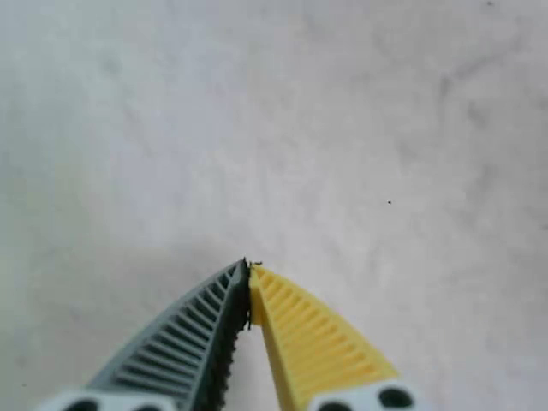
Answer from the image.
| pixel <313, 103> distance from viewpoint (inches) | 6 |
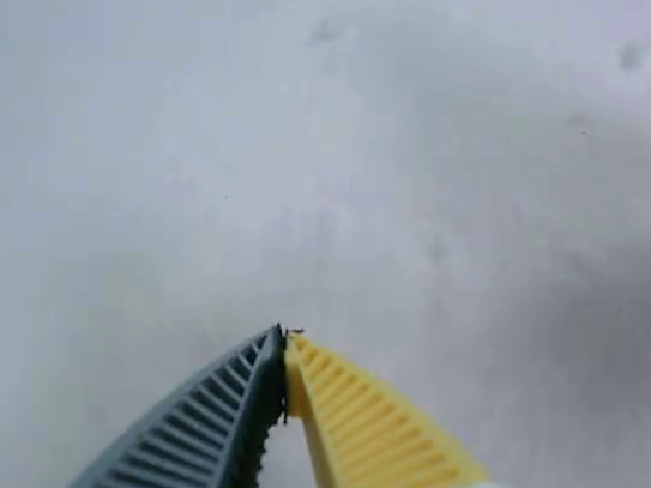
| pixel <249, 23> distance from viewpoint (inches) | 11 |
